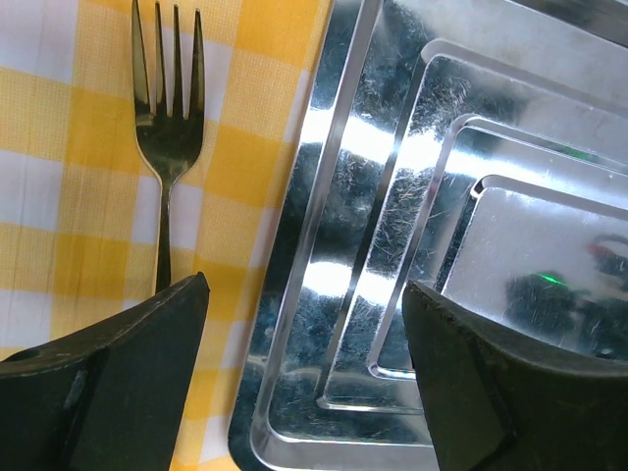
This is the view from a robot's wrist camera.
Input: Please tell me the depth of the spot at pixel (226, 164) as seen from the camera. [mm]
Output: roughly 144 mm
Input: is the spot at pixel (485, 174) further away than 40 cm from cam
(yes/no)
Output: no
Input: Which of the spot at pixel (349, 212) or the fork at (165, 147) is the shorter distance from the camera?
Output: the fork at (165, 147)
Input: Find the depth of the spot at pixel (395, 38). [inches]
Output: roughly 5.6 in
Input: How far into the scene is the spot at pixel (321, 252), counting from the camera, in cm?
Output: roughly 16.3 cm
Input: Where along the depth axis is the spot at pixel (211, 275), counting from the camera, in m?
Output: roughly 0.156 m
